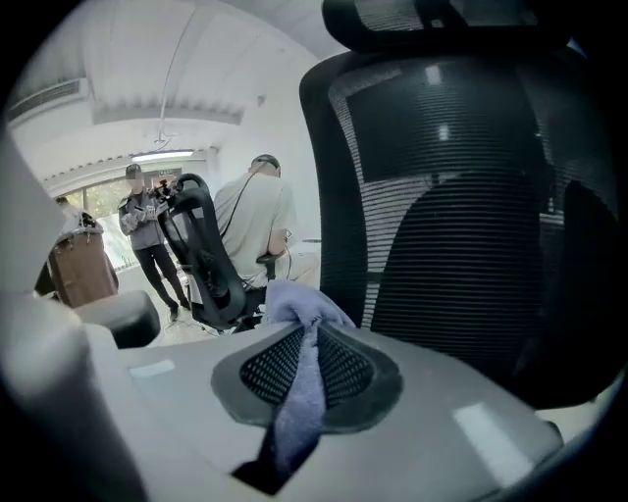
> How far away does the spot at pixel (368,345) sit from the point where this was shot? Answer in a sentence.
Seen from the camera, the spot at pixel (368,345) lies at a depth of 0.067 m.
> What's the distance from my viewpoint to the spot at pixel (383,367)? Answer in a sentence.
The range from the camera to the spot at pixel (383,367) is 0.048 m.
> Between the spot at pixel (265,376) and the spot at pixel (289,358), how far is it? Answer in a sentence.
The spot at pixel (289,358) and the spot at pixel (265,376) are 0.026 m apart.
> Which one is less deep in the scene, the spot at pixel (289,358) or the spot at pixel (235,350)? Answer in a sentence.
Between the spot at pixel (235,350) and the spot at pixel (289,358), the nearer to the camera turns out to be the spot at pixel (235,350).
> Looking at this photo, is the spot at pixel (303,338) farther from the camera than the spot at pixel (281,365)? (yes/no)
Yes
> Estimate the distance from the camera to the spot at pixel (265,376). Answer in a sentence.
Looking through the camera, the spot at pixel (265,376) is about 0.062 m away.
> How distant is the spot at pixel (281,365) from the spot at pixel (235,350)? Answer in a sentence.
The spot at pixel (235,350) and the spot at pixel (281,365) sit about 0.034 m from each other.
